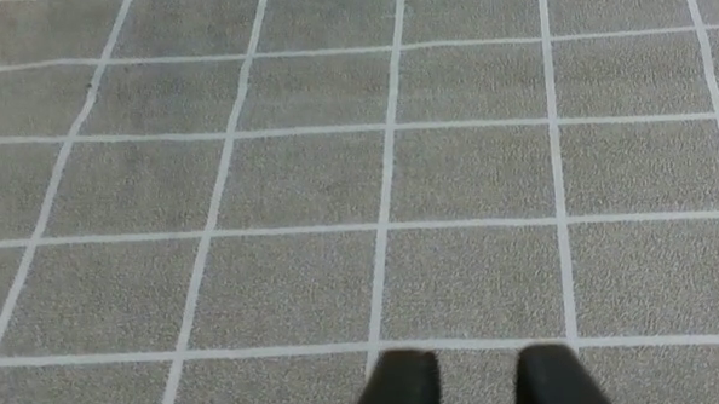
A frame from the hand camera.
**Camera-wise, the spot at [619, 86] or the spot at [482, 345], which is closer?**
spot at [482, 345]

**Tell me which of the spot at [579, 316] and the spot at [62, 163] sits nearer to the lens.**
spot at [579, 316]

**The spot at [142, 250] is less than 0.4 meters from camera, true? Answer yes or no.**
yes

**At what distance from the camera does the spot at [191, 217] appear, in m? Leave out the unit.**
0.308

